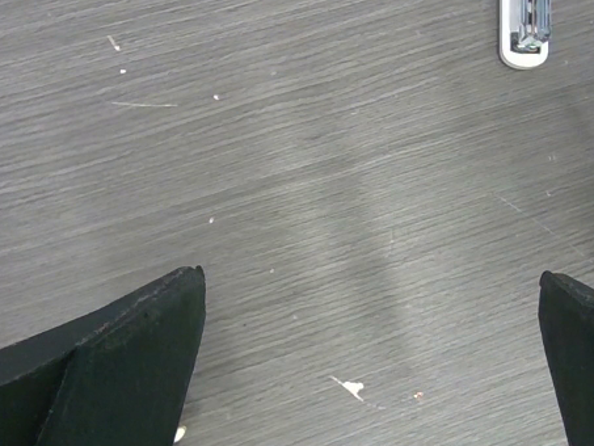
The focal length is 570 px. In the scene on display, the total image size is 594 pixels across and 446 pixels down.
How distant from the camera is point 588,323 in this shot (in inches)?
4.21

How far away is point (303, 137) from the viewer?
13.38 inches

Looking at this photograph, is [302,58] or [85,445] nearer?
[85,445]

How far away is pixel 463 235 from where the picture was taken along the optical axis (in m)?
0.33

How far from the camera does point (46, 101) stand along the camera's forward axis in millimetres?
347

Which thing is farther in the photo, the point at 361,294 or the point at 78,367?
the point at 361,294

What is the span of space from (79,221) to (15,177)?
4.4cm

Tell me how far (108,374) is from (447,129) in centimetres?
27.8

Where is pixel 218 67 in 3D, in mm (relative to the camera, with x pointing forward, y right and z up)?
(345, -45, 92)

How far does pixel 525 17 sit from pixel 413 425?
0.25m

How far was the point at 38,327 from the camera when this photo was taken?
13.36 inches

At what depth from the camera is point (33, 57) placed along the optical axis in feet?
1.15

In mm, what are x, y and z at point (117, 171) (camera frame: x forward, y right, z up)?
(343, -101, 30)

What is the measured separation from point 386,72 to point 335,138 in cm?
5.2

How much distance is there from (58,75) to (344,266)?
19.9 centimetres

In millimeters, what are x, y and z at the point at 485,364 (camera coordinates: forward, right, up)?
(328, 113, -84)

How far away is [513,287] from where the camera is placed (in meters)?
0.33

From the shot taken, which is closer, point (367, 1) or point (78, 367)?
point (78, 367)

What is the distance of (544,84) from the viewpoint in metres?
0.34

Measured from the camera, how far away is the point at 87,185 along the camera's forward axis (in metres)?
0.34

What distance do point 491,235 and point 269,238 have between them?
0.13 m
